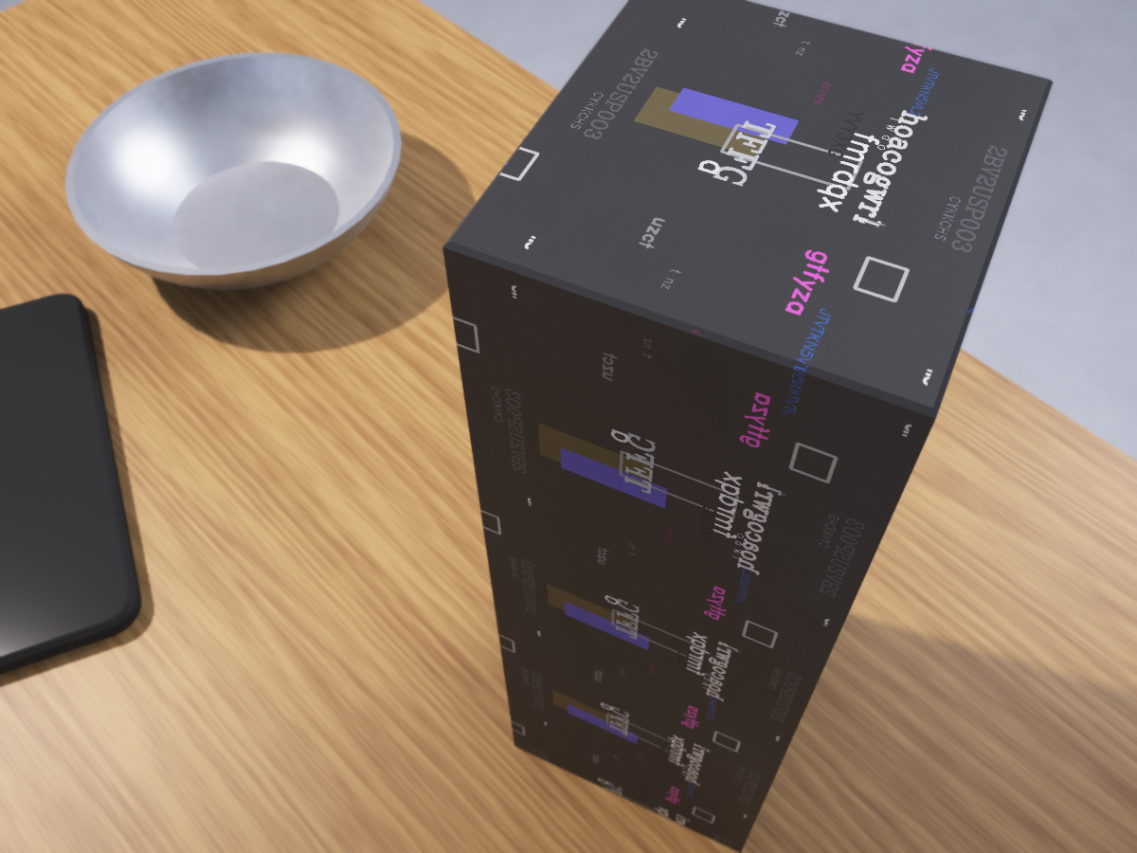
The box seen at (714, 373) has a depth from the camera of 147mm.
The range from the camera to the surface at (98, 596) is 338mm.
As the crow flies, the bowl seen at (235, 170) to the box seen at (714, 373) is 362mm.
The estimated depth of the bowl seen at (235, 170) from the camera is 456mm.
